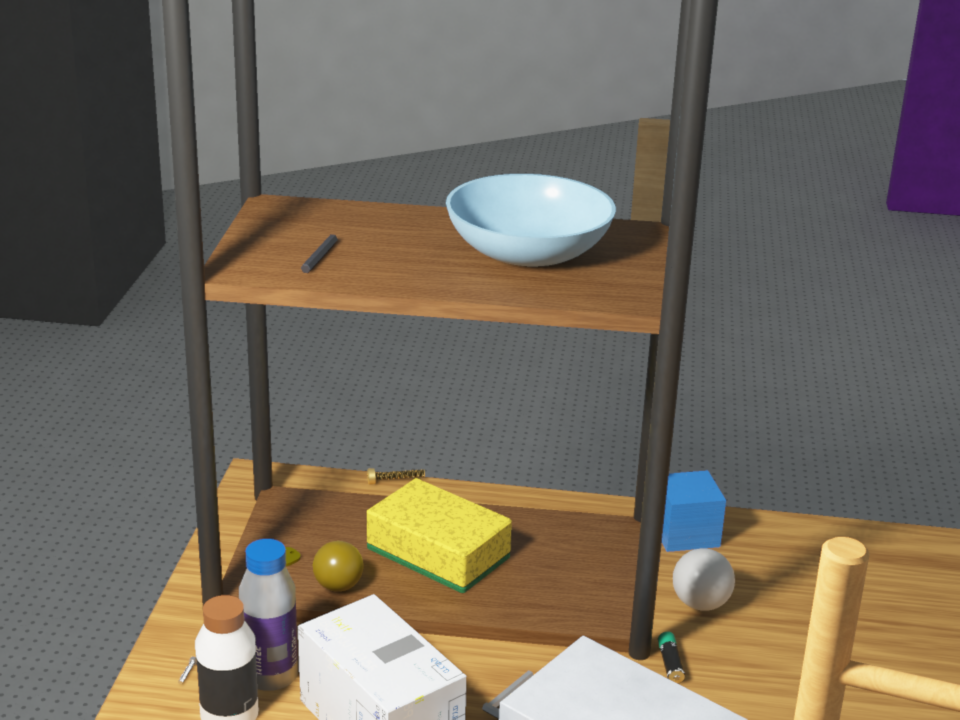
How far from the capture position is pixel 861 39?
540.9cm

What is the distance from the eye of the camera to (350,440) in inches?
126.14

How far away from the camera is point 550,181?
124.9 centimetres

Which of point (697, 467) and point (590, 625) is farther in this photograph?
point (697, 467)

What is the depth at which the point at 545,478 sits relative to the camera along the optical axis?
10.156 feet

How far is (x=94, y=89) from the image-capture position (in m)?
3.46

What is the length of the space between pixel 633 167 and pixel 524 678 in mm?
3605

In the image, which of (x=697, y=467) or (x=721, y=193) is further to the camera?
(x=721, y=193)

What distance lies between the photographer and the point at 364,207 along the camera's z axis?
128.3 centimetres

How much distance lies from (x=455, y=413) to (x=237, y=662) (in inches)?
86.30

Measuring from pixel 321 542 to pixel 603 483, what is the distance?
69.71 inches

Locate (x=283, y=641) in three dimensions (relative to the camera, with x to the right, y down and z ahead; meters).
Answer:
(-0.153, 0.219, 1.186)

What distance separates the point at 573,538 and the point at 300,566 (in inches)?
9.71

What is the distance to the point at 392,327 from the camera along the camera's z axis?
3676 millimetres

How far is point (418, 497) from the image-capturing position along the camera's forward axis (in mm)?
1356

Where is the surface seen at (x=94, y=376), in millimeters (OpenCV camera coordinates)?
(-862, 37, 3415)

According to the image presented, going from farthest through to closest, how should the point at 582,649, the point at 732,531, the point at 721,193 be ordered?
the point at 721,193, the point at 732,531, the point at 582,649
